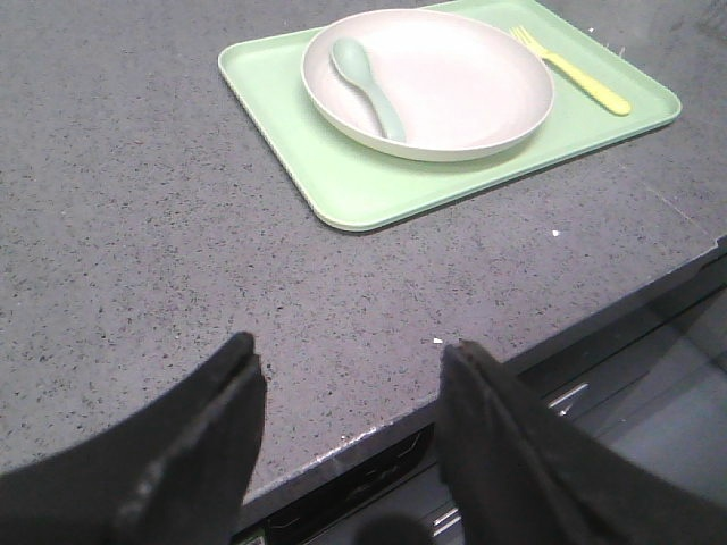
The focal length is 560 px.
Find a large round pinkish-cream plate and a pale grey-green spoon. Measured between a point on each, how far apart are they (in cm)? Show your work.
Large round pinkish-cream plate: pixel (468, 90), depth ≈ 52.1 cm
Pale grey-green spoon: pixel (349, 57), depth ≈ 51.2 cm
Offset in the image plane ≈ 11.4 cm
Depth offset = 52.1 - 51.2 = 0.9 cm
Straight-line distance = sqrt(offset in the image plane^2 + depth offset^2) = sqrt(11.4^2 + 0.9^2) = 11.4 cm
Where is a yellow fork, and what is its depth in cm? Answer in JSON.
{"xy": [615, 102], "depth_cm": 52.2}
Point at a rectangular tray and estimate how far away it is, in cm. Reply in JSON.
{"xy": [357, 187], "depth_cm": 42.7}
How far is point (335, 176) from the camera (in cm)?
43.4
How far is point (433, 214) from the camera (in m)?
0.42
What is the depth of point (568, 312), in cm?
36.5
